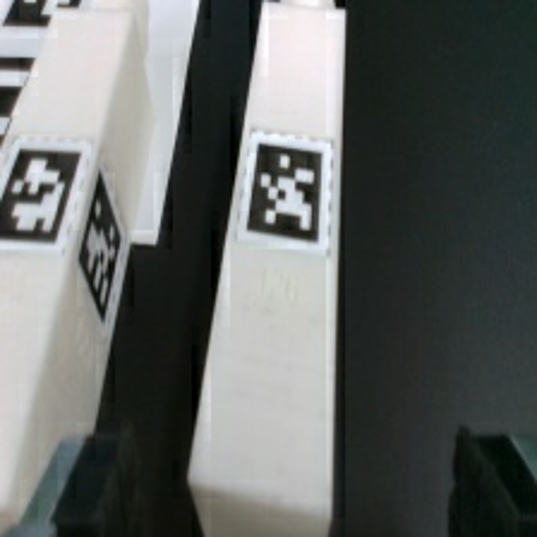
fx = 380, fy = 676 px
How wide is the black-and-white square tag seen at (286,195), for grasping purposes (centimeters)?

2.4 centimetres

